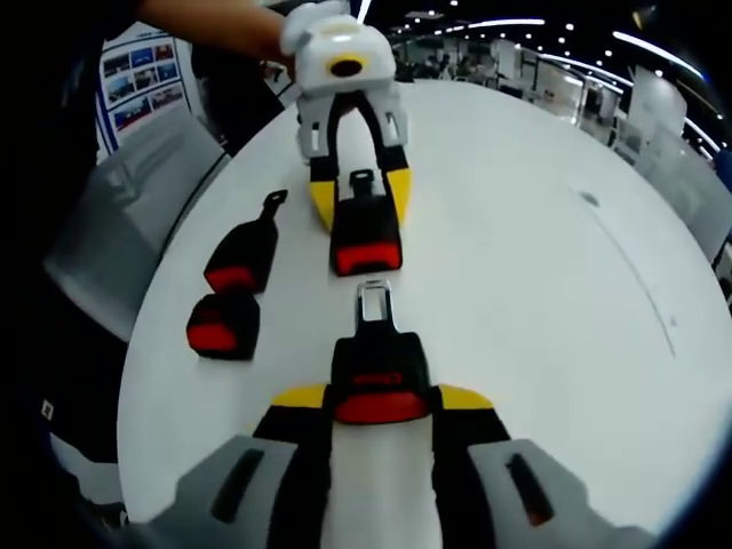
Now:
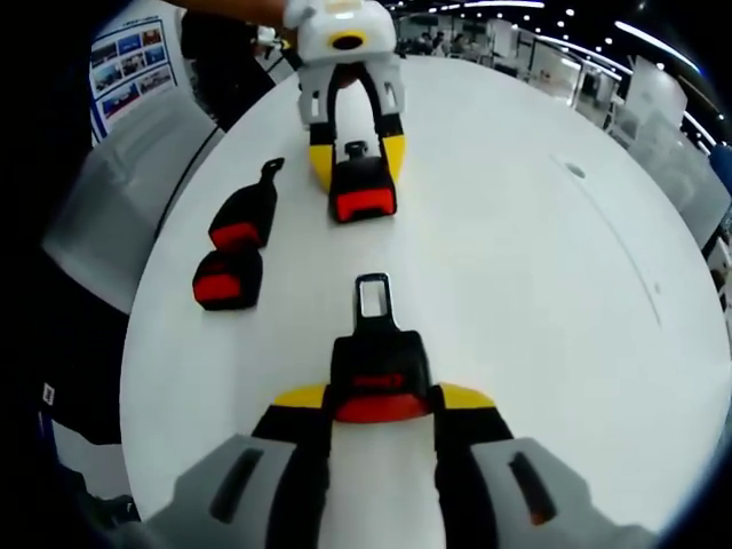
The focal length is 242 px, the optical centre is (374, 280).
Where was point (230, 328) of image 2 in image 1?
[226, 377]
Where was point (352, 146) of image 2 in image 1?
[358, 176]
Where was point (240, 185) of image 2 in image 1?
[240, 221]
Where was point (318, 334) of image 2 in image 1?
hidden
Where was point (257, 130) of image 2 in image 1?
[262, 158]
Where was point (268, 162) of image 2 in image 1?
[271, 195]
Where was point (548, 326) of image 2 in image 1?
[562, 377]
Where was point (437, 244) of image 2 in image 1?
[447, 292]
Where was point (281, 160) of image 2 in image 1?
[285, 193]
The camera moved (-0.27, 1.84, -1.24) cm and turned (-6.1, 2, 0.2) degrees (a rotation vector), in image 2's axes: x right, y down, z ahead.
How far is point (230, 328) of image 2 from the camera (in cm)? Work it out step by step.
Same point in image 1: (226, 377)
Lens distortion: too large to triangulate
Estimated depth ≈ 15.1 cm
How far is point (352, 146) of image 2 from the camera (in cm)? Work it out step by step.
Same point in image 1: (358, 176)
Lens distortion: too large to triangulate
Estimated depth ≈ 25.8 cm
